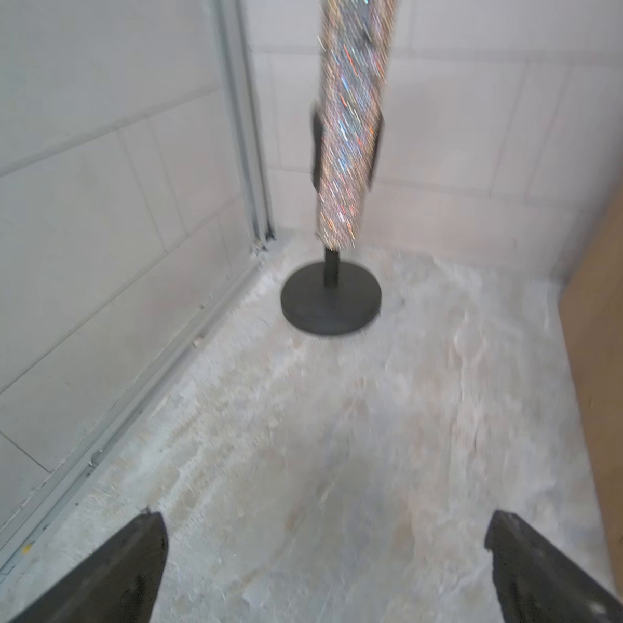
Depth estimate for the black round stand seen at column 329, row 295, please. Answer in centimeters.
around 37 centimetres

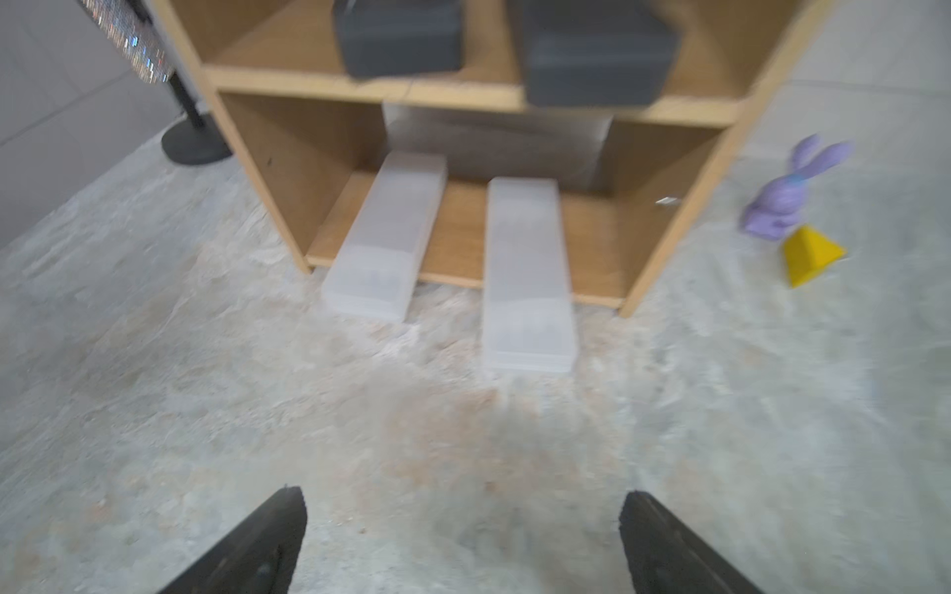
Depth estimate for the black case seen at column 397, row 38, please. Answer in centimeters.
around 16 centimetres

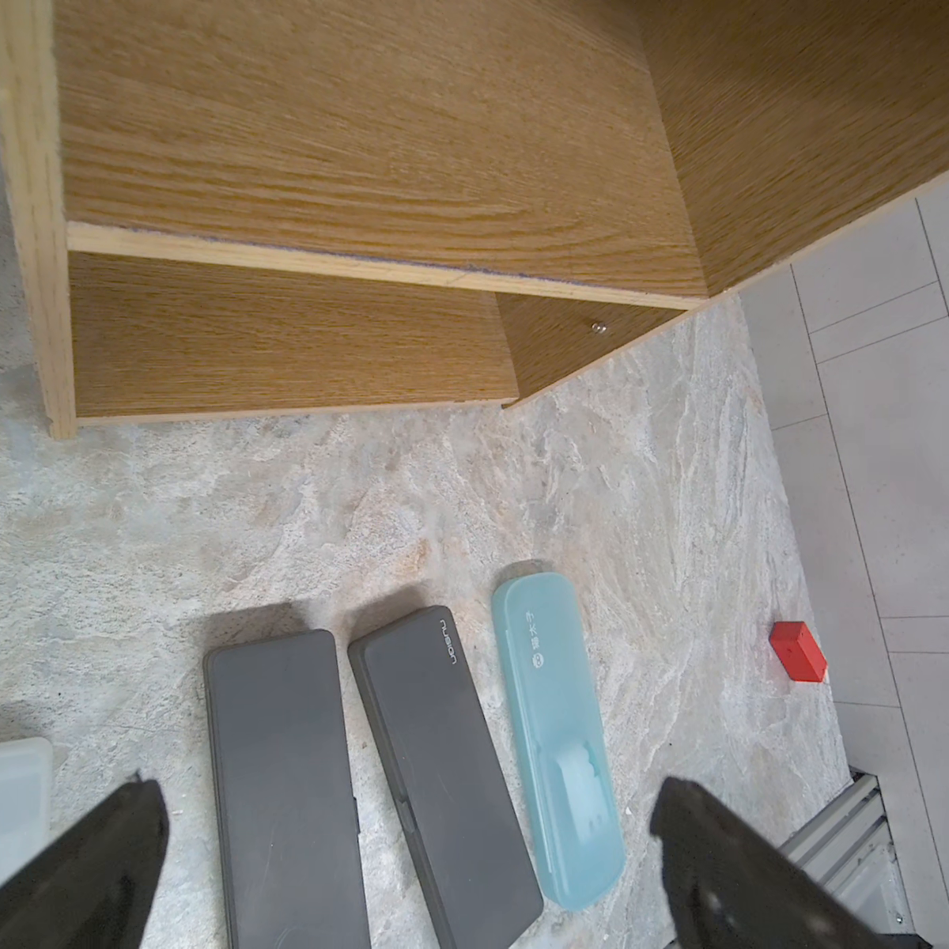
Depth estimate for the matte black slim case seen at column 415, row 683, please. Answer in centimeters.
around 32 centimetres

